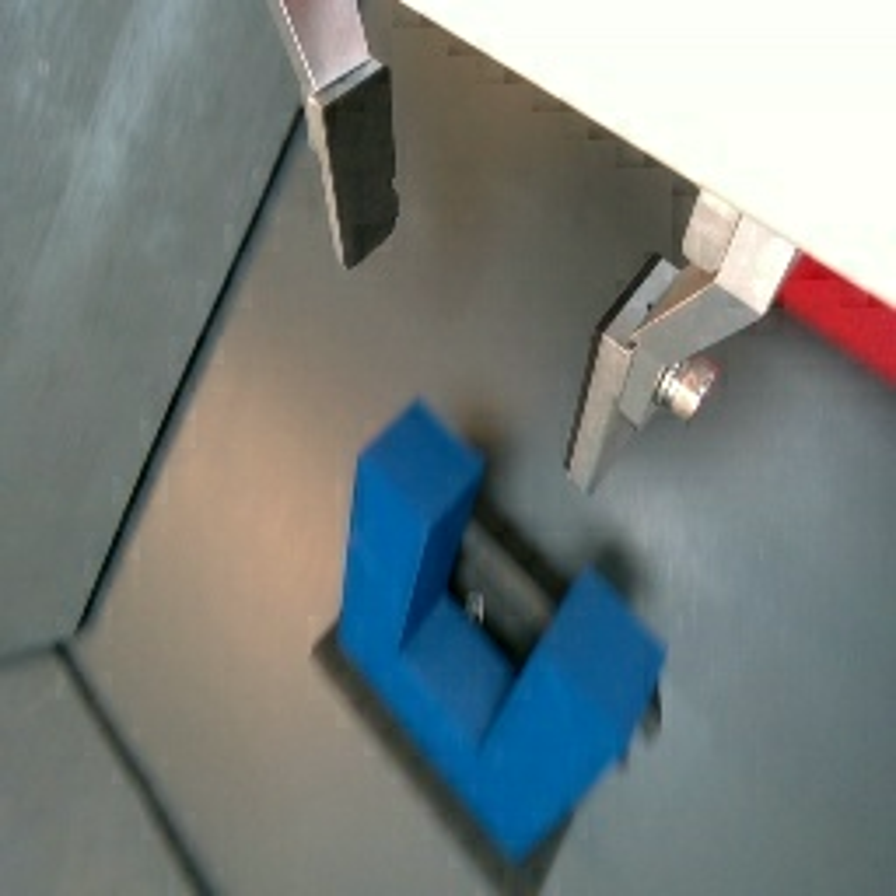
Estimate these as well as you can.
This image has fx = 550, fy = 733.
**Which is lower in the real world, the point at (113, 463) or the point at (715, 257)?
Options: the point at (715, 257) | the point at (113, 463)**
the point at (113, 463)

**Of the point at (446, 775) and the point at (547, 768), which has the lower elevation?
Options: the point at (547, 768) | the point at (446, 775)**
the point at (446, 775)

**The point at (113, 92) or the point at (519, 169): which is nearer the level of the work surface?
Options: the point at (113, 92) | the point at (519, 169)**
the point at (519, 169)

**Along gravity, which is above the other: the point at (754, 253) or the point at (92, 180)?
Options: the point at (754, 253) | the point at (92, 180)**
the point at (754, 253)

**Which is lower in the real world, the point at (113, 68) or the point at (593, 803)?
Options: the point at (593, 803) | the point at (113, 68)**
the point at (593, 803)

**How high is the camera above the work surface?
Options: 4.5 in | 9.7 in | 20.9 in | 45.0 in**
9.7 in

